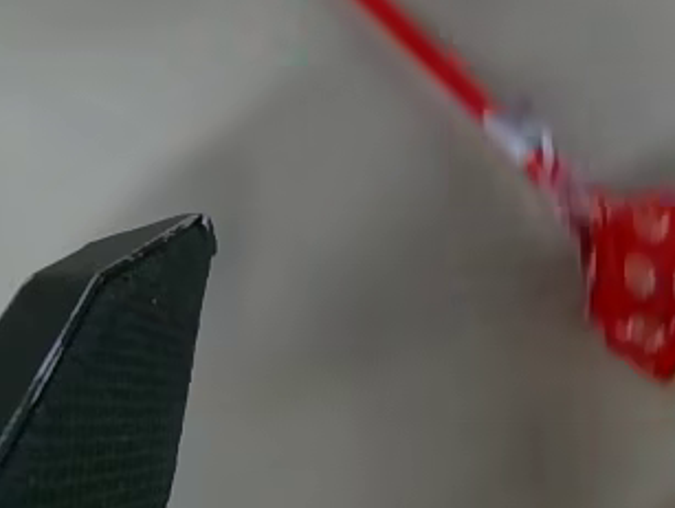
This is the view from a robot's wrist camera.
How far back from the lens is the red lollipop at column 669, row 280 (cm)? Number only.
Answer:
10.5
what's the real distance the red lollipop at column 669, row 280 to point column 583, row 100
[cm] Number only.
Answer:
3.0
Not the pixel distance, the real one: how far is point column 122, row 166 from point column 64, row 489 (cm)? Number only.
Answer:
6.2
Let me know whether point column 561, row 166 is farther from the camera than 5 cm.
Answer:
Yes.
Find the depth of point column 25, row 359. [cm] Number only.
Answer:
6.9
Between point column 122, row 166 and point column 159, row 317, which is nearer the lens?
Answer:
point column 159, row 317
Depth-wise, point column 667, row 330 or point column 64, row 489: which comes first?
Answer:
point column 64, row 489
